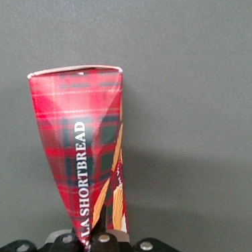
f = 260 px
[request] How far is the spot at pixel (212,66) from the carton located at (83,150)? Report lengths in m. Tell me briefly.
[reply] That's roughly 0.151 metres.
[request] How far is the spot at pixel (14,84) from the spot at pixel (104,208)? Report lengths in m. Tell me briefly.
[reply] That's roughly 0.140 metres.
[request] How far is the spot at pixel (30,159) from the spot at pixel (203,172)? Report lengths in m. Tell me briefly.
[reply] That's roughly 0.153 metres.
